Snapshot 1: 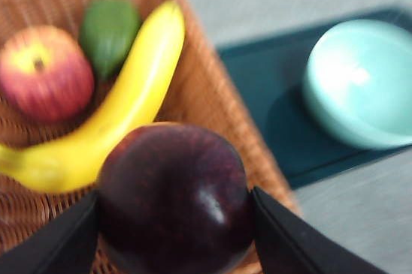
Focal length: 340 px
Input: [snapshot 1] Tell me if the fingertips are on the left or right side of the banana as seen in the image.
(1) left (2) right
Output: 2
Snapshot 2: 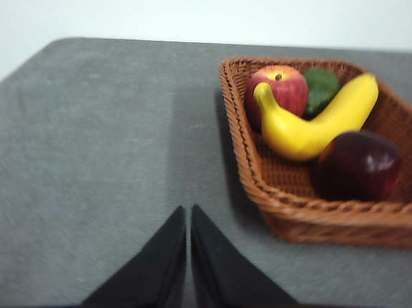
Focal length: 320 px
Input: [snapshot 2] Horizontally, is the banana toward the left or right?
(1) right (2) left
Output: 1
